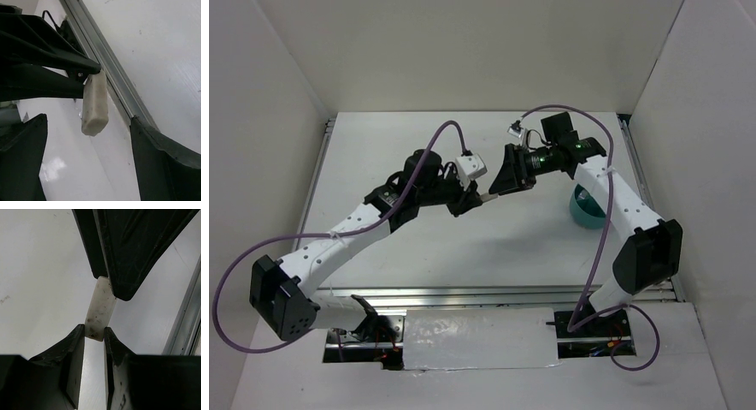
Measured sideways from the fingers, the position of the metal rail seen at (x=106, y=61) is 0.026 m right.
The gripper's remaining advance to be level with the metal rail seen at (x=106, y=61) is 0.308 m.
